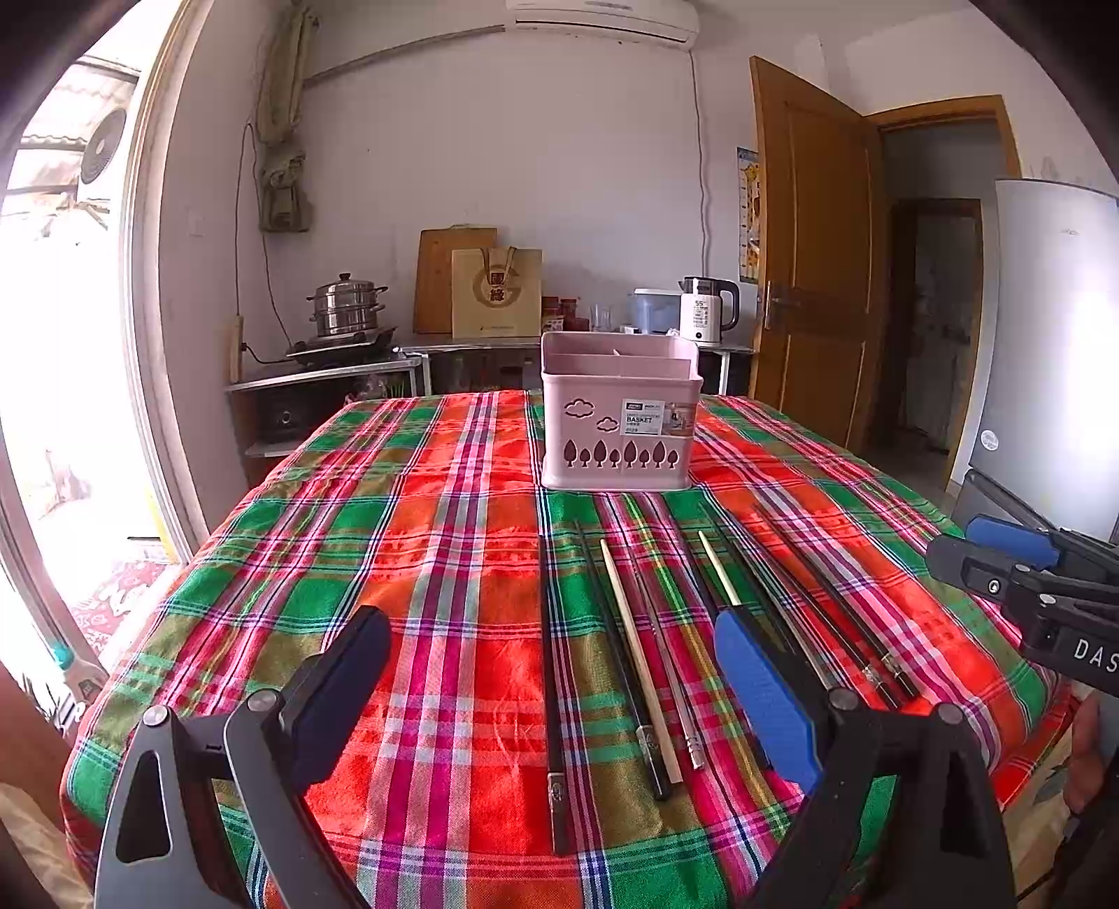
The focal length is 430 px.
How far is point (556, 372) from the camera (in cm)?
40.3
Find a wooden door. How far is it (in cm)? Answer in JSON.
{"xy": [811, 245], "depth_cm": 120.3}
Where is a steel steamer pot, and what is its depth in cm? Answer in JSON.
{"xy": [345, 306], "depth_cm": 124.6}
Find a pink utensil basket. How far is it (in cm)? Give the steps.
Location: (619, 412)
Edge pixels: (544, 411), (696, 413)
Size in the image = sqrt((696 - 544)^2 + (413 - 411)^2) = 152 px
Actual size ≈ 13.8 cm
Depth = focal length * actual size / size in the image = 430 * 13.8 / 152 = 39.0 cm
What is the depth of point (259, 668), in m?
0.191
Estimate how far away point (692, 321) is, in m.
1.297
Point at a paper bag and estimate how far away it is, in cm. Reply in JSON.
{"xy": [496, 289], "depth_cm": 133.7}
